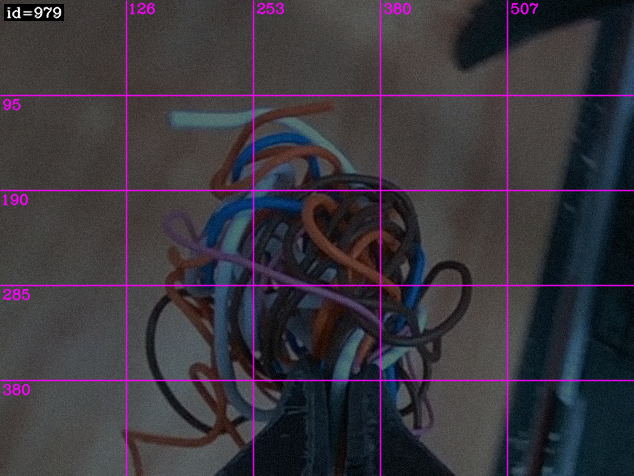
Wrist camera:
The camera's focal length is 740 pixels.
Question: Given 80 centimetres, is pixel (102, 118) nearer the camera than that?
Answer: yep

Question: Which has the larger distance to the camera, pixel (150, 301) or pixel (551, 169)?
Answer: pixel (551, 169)

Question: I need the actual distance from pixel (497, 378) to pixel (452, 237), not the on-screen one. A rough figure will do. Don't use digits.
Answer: nine centimetres

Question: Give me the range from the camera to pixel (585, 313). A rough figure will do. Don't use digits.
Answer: fifty centimetres

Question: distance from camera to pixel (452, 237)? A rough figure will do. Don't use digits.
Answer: forty-seven centimetres

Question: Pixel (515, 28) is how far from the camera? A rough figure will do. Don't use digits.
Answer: twenty-three centimetres

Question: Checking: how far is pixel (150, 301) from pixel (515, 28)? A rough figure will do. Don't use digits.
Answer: twenty-three centimetres

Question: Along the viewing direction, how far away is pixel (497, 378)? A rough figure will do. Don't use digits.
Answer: forty-six centimetres

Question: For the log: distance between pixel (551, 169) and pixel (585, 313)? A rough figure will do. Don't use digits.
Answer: eleven centimetres

